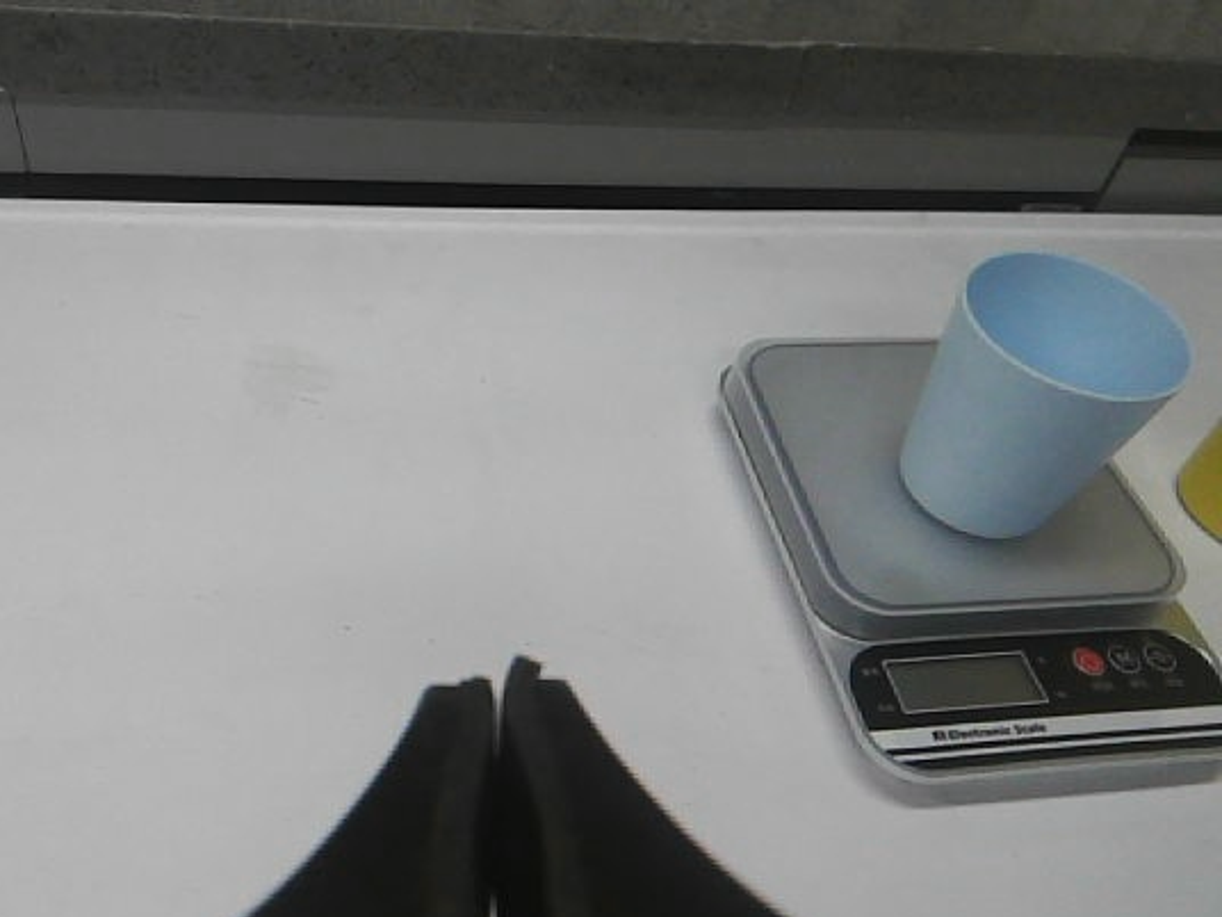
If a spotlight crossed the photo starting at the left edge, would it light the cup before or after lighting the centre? after
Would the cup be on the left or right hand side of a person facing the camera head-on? left
